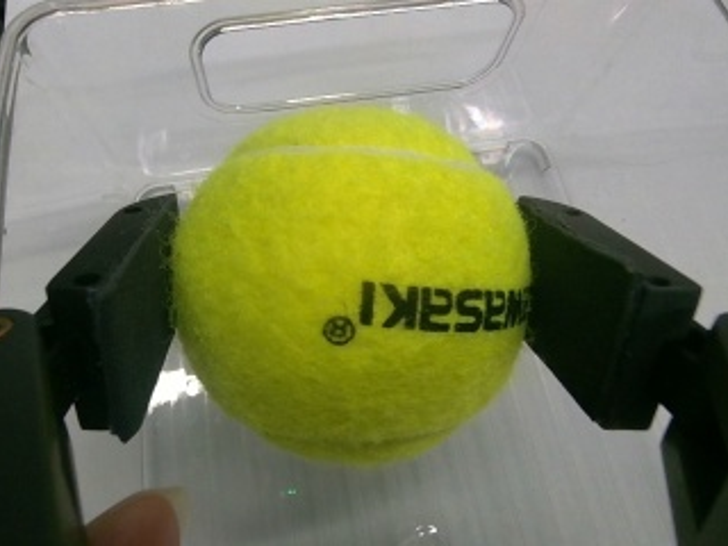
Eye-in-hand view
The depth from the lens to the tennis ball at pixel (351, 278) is 7.7 cm.
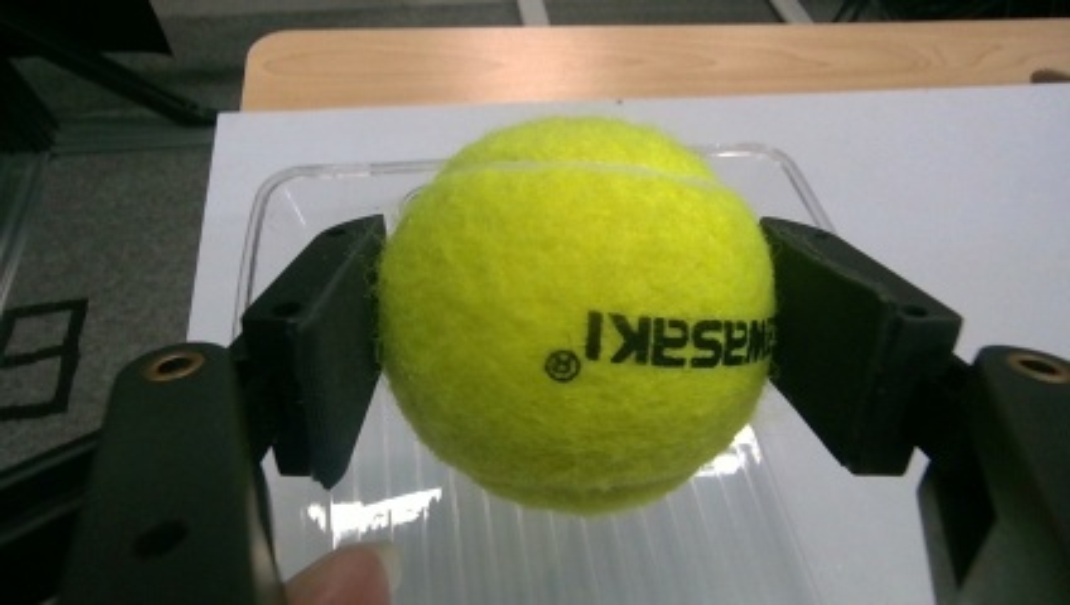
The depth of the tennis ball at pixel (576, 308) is 7.9 cm.
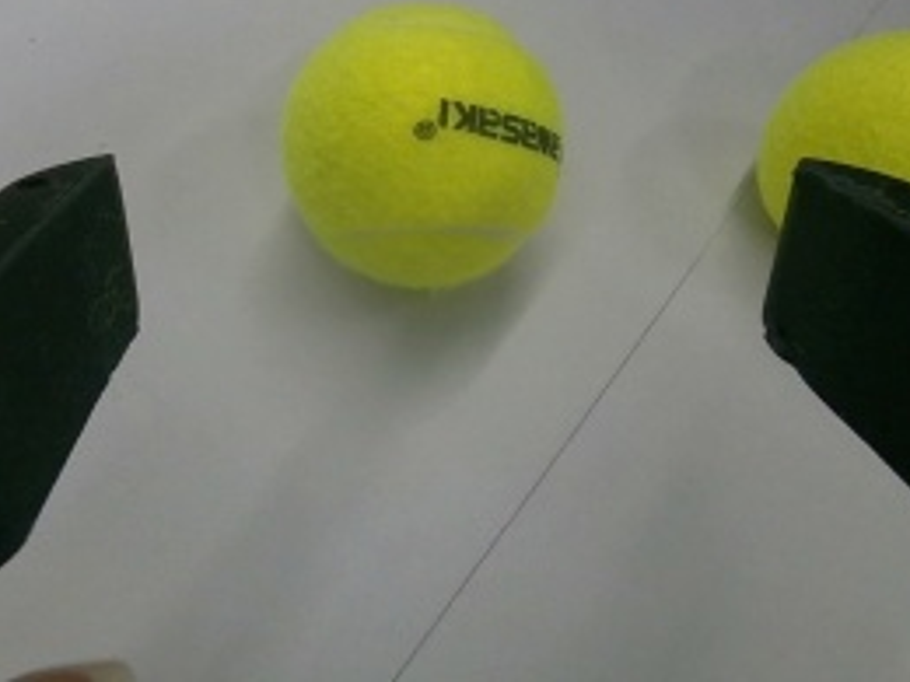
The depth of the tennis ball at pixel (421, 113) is 15.1 cm.
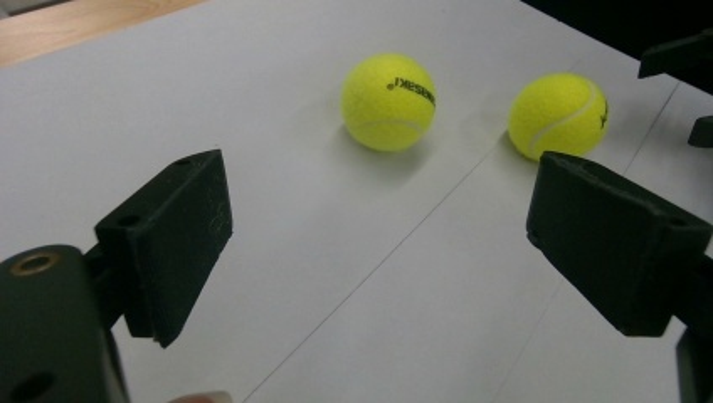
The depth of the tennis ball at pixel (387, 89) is 22.6 cm.
